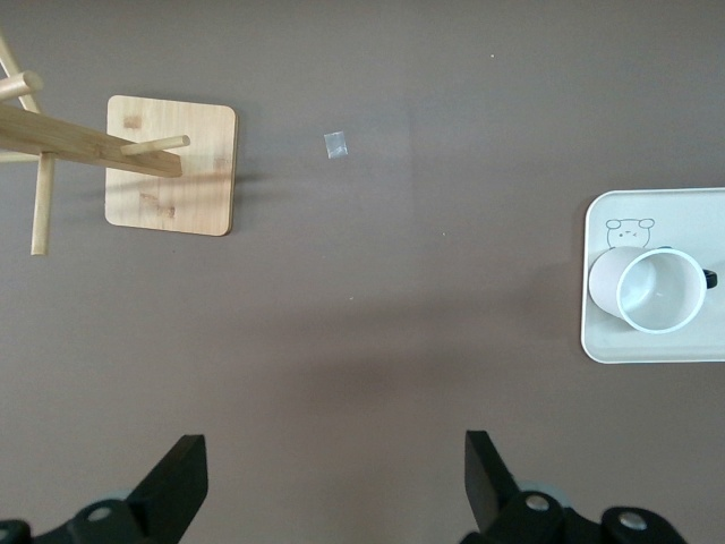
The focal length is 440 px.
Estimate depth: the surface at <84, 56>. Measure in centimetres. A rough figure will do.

around 54 cm

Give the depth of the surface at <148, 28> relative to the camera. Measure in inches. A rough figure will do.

around 21 in

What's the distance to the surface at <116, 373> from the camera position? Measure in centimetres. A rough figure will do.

around 60 cm

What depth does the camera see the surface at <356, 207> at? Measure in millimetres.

around 557 mm

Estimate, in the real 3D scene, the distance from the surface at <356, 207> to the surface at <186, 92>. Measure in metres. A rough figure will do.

around 0.26 m

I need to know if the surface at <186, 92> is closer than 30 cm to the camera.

no

